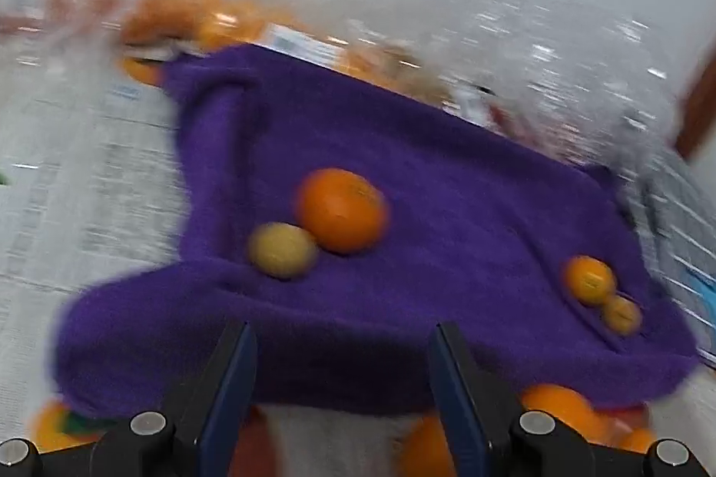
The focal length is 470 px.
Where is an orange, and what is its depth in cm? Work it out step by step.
Position in the image: (343, 211)
Endpoints: (307, 176), (374, 244)
Span in pixels = sqrt((374 - 307)^2 + (244 - 176)^2) = 95 px
Actual span: about 4.4 cm
Depth = focal length * actual span / span in pixels = 470 * 4.4 / 95 = 21.8 cm
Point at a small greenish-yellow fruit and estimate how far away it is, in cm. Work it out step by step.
Position in the image: (279, 250)
Endpoints: (249, 243), (315, 259)
Span in pixels = sqrt((315 - 249)^2 + (259 - 243)^2) = 68 px
Actual span: about 2.8 cm
Depth = focal length * actual span / span in pixels = 470 * 2.8 / 68 = 19.4 cm
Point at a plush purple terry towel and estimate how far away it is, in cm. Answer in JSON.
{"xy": [488, 225], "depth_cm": 31.4}
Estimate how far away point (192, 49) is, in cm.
33.8
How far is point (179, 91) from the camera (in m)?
0.221
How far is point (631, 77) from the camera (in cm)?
37.6
